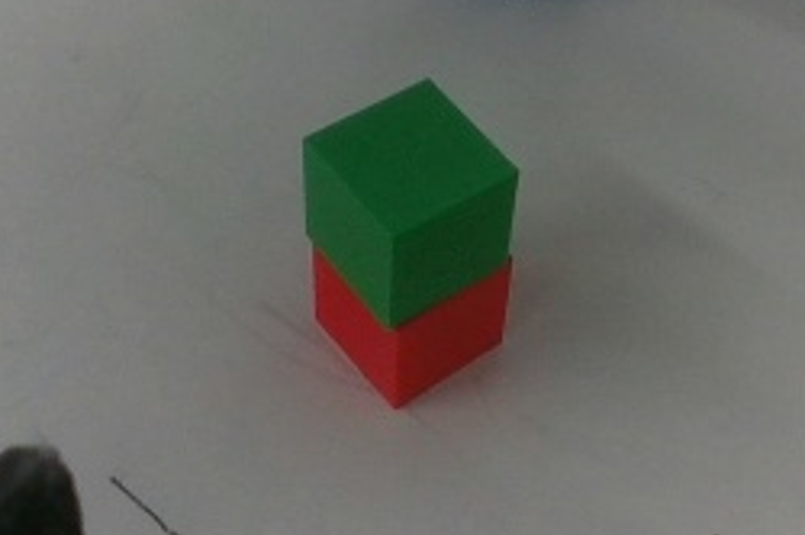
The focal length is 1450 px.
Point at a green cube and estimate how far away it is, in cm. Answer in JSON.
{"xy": [410, 178], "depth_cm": 45.6}
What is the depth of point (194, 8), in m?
0.646
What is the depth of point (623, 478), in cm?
50.3
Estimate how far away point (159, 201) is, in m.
0.571
